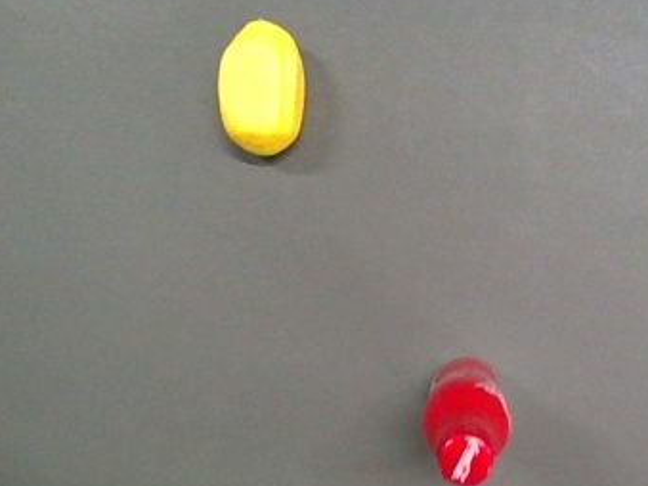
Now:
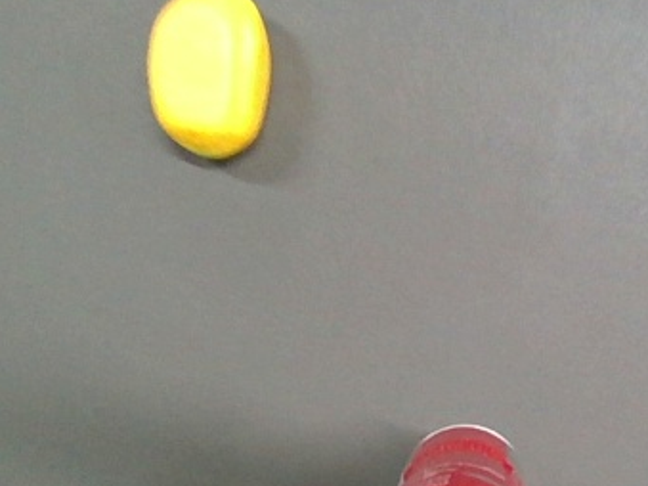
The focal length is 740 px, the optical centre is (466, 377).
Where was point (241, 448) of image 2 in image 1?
[299, 385]
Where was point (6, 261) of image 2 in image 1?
[106, 251]
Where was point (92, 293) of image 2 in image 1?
[175, 271]
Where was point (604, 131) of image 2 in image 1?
[562, 112]
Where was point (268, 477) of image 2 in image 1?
[322, 406]
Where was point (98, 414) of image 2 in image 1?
[184, 367]
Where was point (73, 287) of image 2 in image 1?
[160, 267]
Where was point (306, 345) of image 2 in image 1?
[345, 297]
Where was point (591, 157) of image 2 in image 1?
[554, 133]
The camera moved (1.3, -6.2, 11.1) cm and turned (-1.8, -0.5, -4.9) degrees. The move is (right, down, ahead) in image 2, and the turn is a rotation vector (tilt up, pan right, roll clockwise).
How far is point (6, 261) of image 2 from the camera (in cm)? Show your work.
Match in image 1: (106, 251)
Lens distortion: small
Corrected for the turn = (106, 251) rotated by (1.8, 0.5, 4.9) degrees = (125, 197)
Shift in x = 125 - 6 = 119 px
Pixels from centre = 125 - 466 = -341 px
Depth = (focal length * move right - pixels from centre * move ahead) / shift = (740 * 1.3 - (-341) * 11.1) / 119 = (962 - (-3785.1)) / 119 = 4747.1 / 119 = 39.9 cm
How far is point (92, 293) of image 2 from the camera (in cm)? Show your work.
Match in image 1: (175, 271)
Lens distortion: small
Corrected for the turn = (175, 271) rotated by (1.8, 0.5, 4.9) degrees = (192, 223)
Shift in x = 192 - 92 = 100 px
Pixels from centre = 192 - 466 = -274 px
Depth = (focal length * move right - pixels from centre * move ahead) / shift = (740 * 1.3 - (-274) * 11.1) / 100 = (962 - (-3041.4)) / 100 = 4003.4 / 100 = 40.0 cm
